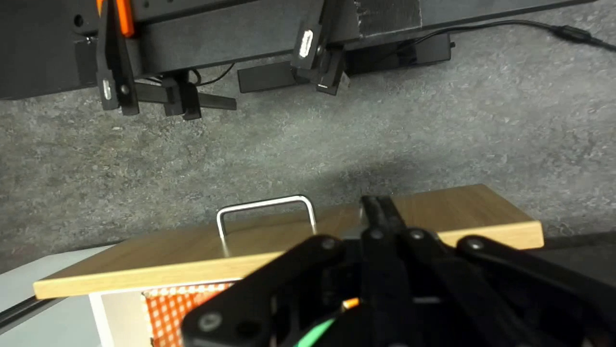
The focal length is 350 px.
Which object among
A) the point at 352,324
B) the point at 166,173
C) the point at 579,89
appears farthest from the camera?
the point at 166,173

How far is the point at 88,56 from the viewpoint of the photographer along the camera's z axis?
1.188ft

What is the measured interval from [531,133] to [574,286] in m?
1.028

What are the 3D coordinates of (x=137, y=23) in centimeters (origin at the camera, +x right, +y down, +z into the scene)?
(-16.3, -14.3, 33.7)

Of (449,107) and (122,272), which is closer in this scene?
(122,272)

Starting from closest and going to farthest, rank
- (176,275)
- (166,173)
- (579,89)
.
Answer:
(176,275) < (579,89) < (166,173)

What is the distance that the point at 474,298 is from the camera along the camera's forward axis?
0.287 feet

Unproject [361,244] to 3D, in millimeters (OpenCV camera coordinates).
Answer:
(18, 24, 122)

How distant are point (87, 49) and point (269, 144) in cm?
80.2

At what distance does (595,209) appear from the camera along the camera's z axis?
3.140 ft

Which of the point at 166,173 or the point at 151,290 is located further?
the point at 166,173

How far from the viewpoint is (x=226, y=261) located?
298 mm

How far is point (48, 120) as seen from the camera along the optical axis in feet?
4.558

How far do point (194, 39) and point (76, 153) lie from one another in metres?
1.321

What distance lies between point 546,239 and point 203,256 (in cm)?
102.6

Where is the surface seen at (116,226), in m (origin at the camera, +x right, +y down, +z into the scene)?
(-0.751, 0.204, 1.374)

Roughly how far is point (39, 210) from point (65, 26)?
1428 mm

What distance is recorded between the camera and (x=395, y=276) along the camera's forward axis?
96 mm

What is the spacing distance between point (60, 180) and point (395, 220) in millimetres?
1637

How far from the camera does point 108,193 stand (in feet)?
4.473

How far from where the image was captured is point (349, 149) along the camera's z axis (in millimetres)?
1091

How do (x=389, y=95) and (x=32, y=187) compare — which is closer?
(x=389, y=95)

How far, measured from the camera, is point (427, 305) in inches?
3.74
